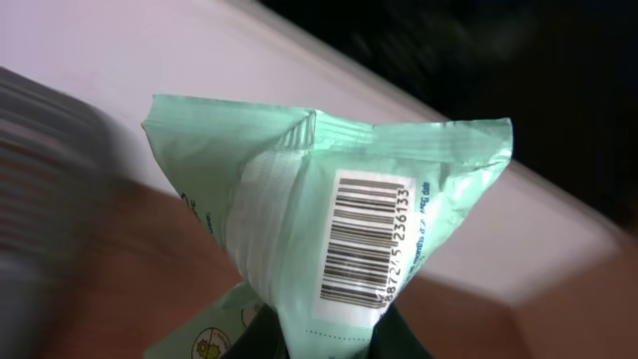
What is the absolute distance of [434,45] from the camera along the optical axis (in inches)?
21.56

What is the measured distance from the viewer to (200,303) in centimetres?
52.4

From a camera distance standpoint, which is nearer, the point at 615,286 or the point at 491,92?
the point at 491,92

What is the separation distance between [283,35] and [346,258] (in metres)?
0.458

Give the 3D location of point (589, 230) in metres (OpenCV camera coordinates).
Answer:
(0.686, 0.130, 0.819)

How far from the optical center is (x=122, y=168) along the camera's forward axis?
0.567 meters

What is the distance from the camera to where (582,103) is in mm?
626

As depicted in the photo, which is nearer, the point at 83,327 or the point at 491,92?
the point at 83,327

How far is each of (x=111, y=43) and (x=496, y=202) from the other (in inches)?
29.78

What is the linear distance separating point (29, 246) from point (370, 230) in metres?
0.556

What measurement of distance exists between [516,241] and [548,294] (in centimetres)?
30.1

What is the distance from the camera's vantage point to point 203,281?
0.550 m

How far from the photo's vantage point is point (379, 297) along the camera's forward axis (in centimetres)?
6.5

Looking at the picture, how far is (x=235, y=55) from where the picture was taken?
448 millimetres

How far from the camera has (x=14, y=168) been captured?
50.1 centimetres

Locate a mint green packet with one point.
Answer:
(290,200)

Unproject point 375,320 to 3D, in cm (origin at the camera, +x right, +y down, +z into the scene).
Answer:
(1.1, 2.8, 6.4)

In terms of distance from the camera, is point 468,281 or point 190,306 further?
point 468,281
